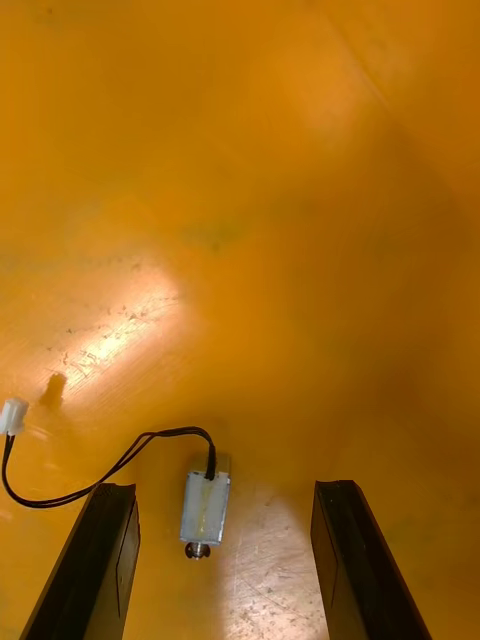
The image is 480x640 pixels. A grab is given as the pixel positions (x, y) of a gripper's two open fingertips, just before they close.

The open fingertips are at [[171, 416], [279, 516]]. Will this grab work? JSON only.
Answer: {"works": true}

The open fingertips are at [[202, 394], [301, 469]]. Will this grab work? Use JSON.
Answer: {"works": false, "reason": "misses"}

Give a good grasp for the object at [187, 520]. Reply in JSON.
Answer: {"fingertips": [[147, 476], [269, 488]]}

